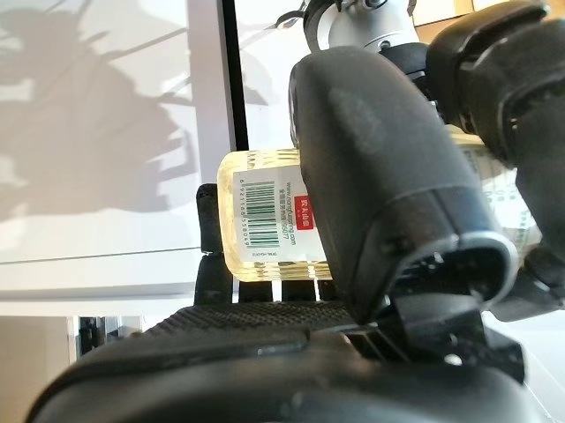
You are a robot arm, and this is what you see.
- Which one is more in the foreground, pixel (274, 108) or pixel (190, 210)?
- pixel (274, 108)
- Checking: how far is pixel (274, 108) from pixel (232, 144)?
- 3.0 inches
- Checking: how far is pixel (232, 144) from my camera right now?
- 14.3 inches
